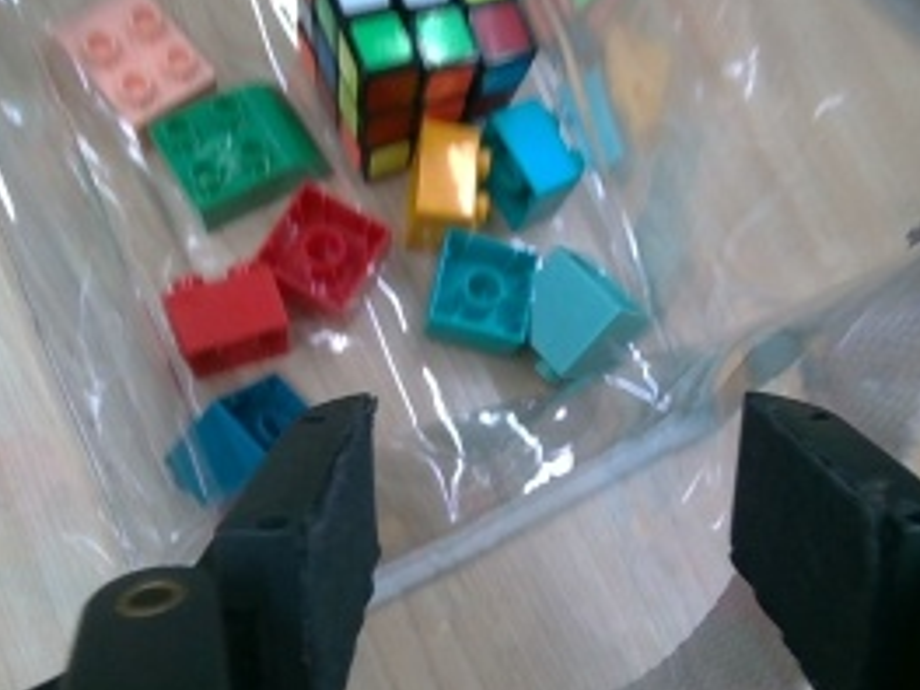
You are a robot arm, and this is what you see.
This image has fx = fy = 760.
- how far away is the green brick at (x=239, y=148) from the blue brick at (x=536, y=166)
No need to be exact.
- 0.09 metres
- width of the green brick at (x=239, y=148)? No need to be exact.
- 0.04 metres
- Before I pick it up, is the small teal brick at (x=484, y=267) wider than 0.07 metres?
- No
